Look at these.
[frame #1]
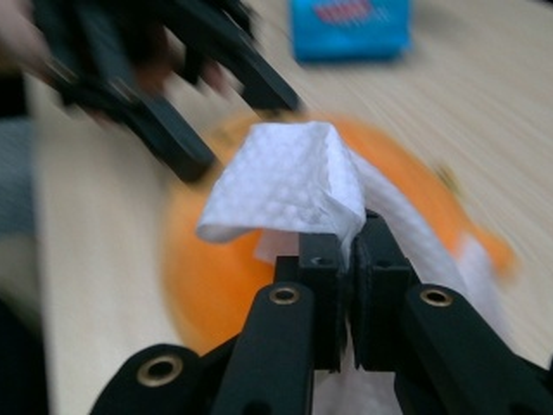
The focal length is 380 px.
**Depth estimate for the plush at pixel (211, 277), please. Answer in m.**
Relative to the camera, the plush at pixel (211, 277) sits at a depth of 0.106 metres.

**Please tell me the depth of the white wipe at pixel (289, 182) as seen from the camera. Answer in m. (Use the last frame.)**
The white wipe at pixel (289, 182) has a depth from the camera of 0.088 metres.

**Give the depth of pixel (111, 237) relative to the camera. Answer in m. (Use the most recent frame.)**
Seen from the camera, pixel (111, 237) lies at a depth of 0.237 metres.

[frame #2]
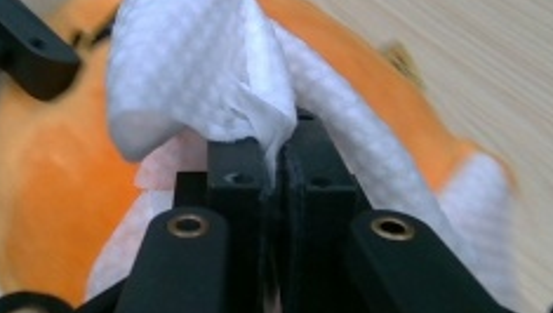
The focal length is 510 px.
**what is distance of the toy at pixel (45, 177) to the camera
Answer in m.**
From the viewpoint of this photo, the toy at pixel (45, 177) is 0.104 metres away.

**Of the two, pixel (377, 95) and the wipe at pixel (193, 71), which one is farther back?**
Checking pixel (377, 95) against the wipe at pixel (193, 71), the farther from the camera turns out to be pixel (377, 95).

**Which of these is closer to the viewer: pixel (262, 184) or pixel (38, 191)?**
Of pixel (262, 184) and pixel (38, 191), the camera is closer to pixel (262, 184).

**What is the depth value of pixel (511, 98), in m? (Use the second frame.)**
The depth of pixel (511, 98) is 0.252 metres.

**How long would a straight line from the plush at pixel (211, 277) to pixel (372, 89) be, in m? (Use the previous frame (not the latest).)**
The plush at pixel (211, 277) and pixel (372, 89) are 0.286 metres apart.

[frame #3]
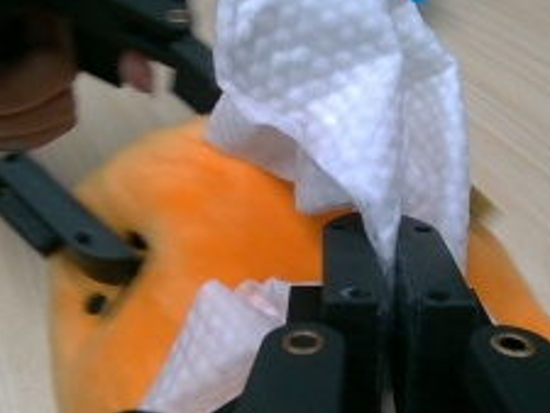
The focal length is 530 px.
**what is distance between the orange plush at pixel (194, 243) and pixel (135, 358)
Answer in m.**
The distance of the orange plush at pixel (194, 243) from pixel (135, 358) is about 0.024 metres.

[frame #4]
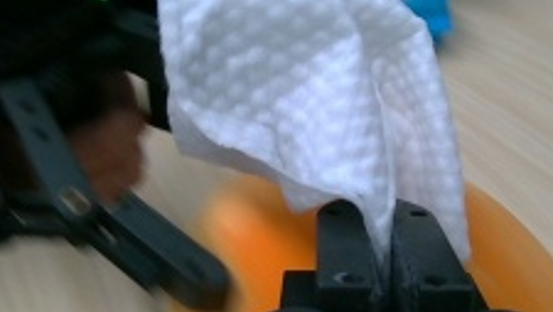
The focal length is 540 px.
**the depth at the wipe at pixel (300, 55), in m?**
The photo places the wipe at pixel (300, 55) at a depth of 0.102 metres.

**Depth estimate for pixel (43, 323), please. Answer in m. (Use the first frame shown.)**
Pixel (43, 323) sits 0.298 metres from the camera.

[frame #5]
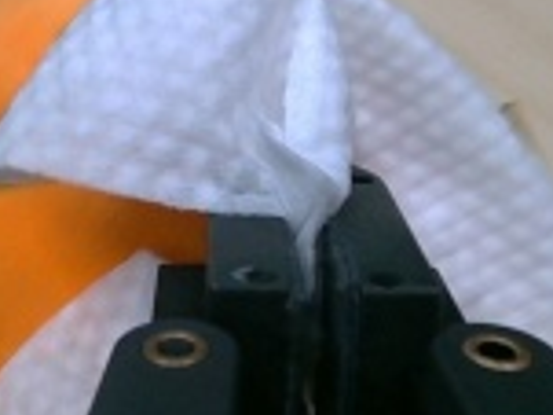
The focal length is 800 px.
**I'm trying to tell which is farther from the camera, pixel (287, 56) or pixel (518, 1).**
Between pixel (287, 56) and pixel (518, 1), the greater distance from the camera belongs to pixel (518, 1).

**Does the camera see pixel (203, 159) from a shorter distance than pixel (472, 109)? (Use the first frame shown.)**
Yes

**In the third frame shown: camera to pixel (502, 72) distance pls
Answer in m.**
Relative to the camera, pixel (502, 72) sits at a depth of 0.323 metres.

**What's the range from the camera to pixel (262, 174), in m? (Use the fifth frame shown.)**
The scene depth at pixel (262, 174) is 0.090 metres.

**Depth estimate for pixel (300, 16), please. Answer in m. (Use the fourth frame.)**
Seen from the camera, pixel (300, 16) lies at a depth of 0.100 metres.

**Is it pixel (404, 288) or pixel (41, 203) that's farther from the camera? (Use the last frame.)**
As for pixel (404, 288) and pixel (41, 203), the farther away is pixel (41, 203).

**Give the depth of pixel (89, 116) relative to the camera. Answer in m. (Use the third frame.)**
Measured from the camera, pixel (89, 116) is 0.324 metres away.

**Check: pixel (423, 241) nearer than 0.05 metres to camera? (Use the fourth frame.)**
No

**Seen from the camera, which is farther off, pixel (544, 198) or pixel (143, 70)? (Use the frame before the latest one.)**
Out of pixel (544, 198) and pixel (143, 70), the one further from the camera is pixel (544, 198).

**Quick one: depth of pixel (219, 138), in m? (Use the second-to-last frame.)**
The range from the camera to pixel (219, 138) is 0.106 metres.

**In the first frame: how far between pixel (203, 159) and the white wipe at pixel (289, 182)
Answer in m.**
The real-world distance between pixel (203, 159) and the white wipe at pixel (289, 182) is approximately 0.065 metres.

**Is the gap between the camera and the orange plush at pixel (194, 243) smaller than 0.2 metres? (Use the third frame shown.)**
Yes

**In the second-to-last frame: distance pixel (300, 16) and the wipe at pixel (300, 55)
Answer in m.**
From pixel (300, 16) to the wipe at pixel (300, 55) it is 0.007 metres.

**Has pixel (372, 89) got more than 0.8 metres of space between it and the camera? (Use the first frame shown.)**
No

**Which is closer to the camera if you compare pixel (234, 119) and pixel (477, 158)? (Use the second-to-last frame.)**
Of the two, pixel (234, 119) and pixel (477, 158), the one nearest the camera is pixel (234, 119).

